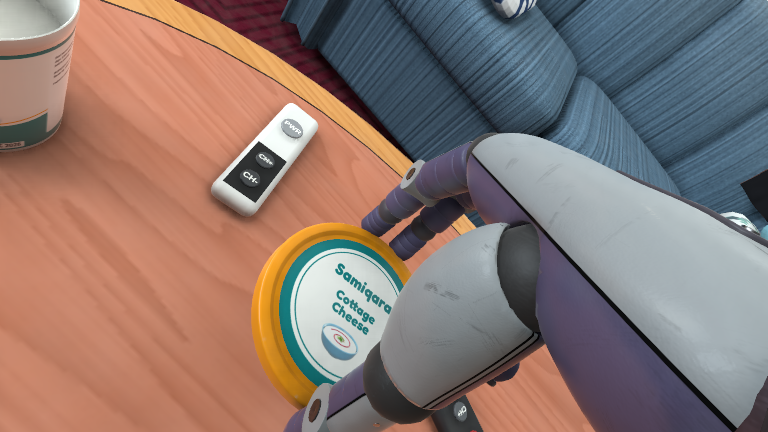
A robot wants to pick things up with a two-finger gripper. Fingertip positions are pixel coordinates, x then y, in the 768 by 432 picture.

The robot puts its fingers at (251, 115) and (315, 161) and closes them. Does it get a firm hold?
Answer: Yes

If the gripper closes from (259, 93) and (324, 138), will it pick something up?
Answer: No

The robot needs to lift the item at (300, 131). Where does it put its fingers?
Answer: [[241, 136], [296, 177]]

